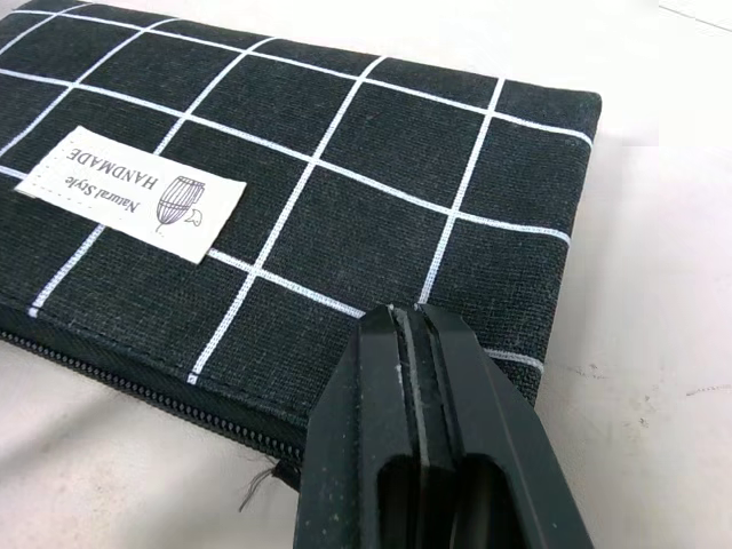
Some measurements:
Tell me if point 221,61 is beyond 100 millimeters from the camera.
yes
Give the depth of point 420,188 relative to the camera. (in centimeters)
11.9 centimeters
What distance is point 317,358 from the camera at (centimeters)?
9.3 centimeters
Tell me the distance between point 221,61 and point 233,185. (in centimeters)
5.5 centimeters
